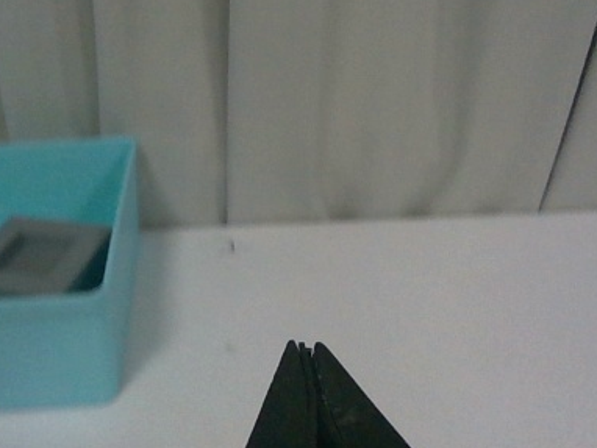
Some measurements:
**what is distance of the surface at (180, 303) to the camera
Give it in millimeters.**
Approximately 515 mm.

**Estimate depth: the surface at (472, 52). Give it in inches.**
The surface at (472, 52) sits about 21.9 in away.

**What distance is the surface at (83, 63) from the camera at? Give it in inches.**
Roughly 20.3 in.

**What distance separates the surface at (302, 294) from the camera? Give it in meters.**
Depth: 0.535 m.

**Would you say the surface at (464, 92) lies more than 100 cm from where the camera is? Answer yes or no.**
no

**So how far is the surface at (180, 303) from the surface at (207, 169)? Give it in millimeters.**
That's roughly 137 mm.

